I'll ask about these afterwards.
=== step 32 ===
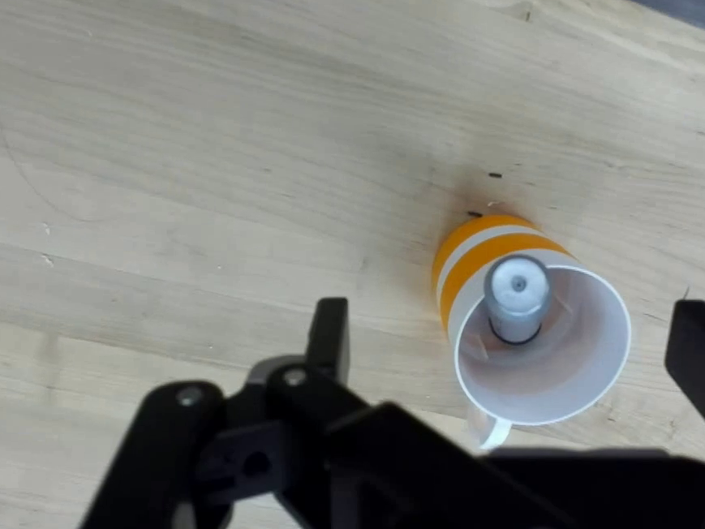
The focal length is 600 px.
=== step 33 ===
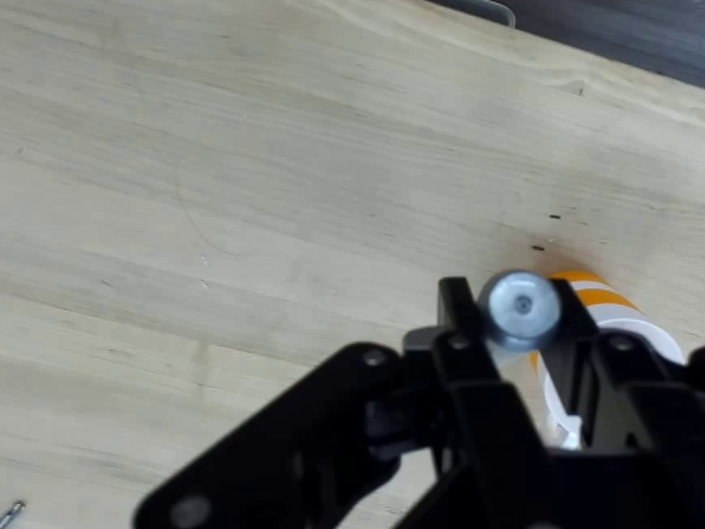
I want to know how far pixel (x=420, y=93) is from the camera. 336 millimetres
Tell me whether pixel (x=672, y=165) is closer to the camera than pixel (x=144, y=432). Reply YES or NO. YES
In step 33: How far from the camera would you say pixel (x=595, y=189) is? 347 millimetres
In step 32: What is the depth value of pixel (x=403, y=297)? 312 millimetres
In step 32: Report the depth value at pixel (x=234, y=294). 308 millimetres
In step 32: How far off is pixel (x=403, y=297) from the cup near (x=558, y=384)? 91 millimetres
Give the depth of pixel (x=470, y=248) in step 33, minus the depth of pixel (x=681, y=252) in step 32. 55 millimetres
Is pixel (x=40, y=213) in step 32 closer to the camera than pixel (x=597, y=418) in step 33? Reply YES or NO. NO
